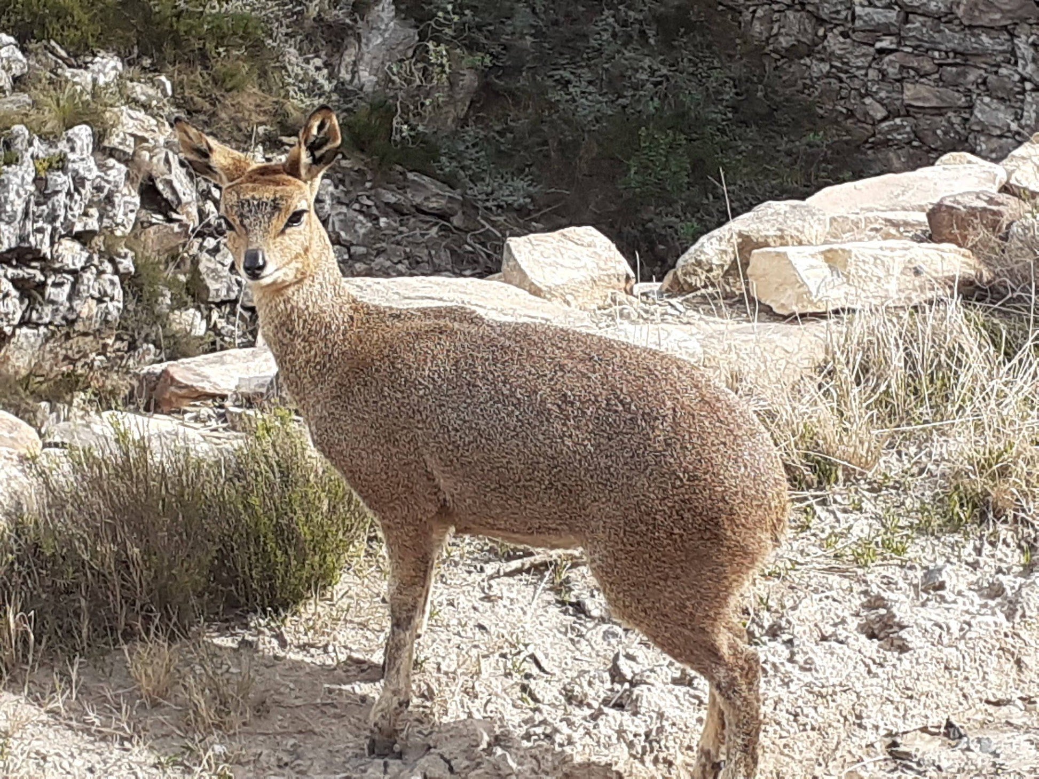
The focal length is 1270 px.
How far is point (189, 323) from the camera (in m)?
11.92
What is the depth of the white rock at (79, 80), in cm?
1239.8
